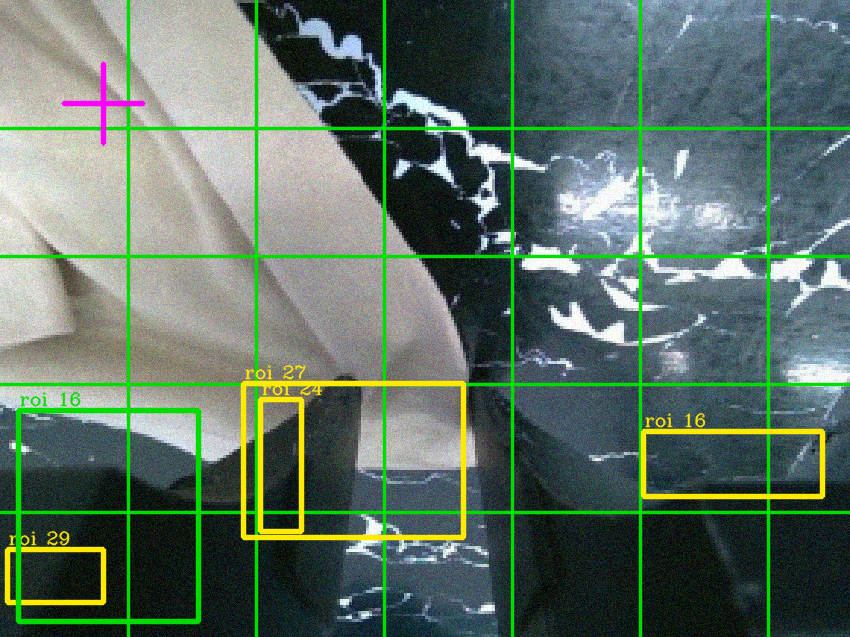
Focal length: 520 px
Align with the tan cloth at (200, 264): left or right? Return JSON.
{"estimate": "left"}
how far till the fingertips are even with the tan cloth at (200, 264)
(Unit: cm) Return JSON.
{"estimate_cm": 1.6}
